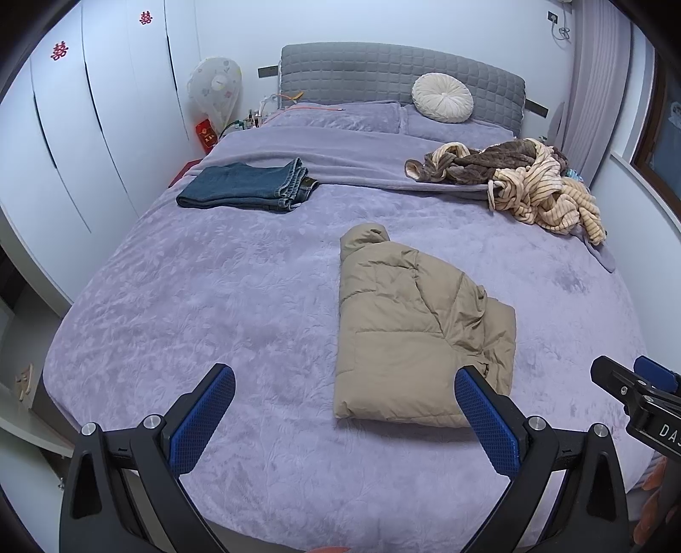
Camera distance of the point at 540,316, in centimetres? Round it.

The camera is 49 centimetres from the point at 540,316.

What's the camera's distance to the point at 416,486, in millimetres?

Roughly 299 millimetres.

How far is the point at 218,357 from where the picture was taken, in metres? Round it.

That's 0.44 metres.

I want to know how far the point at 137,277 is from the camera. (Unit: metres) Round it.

Depth: 0.54 metres.

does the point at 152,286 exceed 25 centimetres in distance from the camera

yes

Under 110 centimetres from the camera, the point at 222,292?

yes

